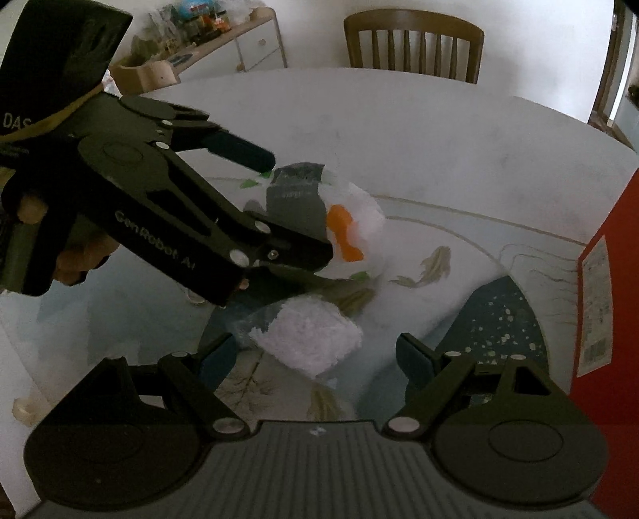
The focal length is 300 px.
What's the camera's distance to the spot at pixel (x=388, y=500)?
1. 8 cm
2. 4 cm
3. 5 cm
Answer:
2
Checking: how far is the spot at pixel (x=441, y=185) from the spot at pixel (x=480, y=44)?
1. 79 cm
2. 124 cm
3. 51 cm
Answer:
1
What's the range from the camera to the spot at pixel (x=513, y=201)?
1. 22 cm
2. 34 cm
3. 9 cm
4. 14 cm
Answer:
1
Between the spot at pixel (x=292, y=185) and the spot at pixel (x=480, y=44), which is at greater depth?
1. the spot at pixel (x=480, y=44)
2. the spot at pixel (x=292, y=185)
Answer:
1
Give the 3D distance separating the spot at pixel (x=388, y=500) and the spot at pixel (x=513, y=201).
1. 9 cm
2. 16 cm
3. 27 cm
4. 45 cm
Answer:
3
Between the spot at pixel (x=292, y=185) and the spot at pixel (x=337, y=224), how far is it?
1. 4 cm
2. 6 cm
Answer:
1
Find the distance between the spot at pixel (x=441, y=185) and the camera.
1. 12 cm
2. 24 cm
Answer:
2
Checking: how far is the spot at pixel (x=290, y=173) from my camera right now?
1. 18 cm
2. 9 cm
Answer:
1
